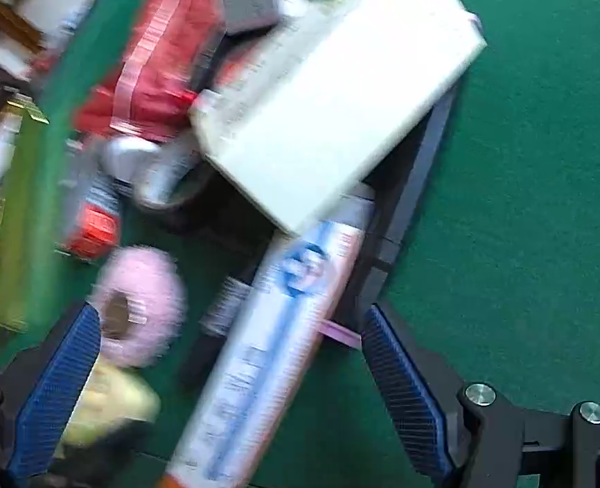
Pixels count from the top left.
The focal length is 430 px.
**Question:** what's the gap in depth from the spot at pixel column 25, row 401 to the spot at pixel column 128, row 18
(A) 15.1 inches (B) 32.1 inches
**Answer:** A

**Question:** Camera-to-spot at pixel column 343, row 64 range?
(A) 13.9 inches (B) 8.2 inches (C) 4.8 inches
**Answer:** C

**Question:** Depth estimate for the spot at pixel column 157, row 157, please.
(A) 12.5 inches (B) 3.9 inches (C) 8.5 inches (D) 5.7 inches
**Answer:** C

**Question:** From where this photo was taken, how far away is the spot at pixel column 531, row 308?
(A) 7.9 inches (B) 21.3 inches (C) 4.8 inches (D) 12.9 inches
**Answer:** C

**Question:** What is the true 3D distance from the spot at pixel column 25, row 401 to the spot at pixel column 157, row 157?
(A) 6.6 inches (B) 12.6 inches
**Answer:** A

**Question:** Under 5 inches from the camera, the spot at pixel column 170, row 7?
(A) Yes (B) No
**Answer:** B

